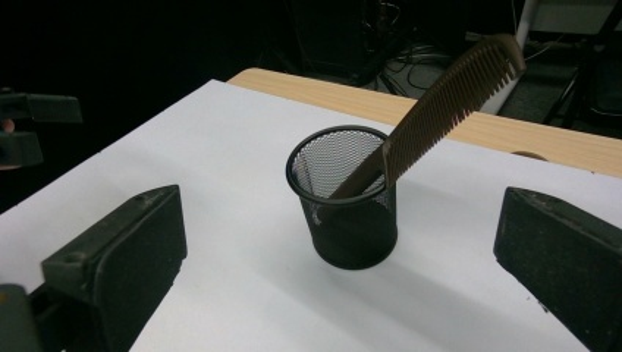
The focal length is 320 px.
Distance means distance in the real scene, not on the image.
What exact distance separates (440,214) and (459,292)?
79 mm

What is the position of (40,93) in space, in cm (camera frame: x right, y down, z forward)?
(-82.9, -25.2, 97.1)

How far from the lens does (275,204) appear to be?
14.28 inches

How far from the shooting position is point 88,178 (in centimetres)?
46.3

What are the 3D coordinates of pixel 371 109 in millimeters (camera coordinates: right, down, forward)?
(95, -102, 494)

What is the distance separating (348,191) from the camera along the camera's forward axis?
26.5 cm

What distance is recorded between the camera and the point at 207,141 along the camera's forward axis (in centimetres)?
47.8

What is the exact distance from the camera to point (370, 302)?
0.265 meters

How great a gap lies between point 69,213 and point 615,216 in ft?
1.961

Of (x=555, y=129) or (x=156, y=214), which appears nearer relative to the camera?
(x=156, y=214)

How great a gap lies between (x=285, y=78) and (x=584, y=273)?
0.600 m

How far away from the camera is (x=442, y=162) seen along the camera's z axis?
1.182 ft

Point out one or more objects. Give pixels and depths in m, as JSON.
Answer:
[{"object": "cup", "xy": [345, 203], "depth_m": 0.218}]

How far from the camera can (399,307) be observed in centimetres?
25.8

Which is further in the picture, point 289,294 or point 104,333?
point 289,294

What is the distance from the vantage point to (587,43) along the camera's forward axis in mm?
1544

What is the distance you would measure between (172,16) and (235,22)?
0.334 m

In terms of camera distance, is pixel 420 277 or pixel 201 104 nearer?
pixel 420 277
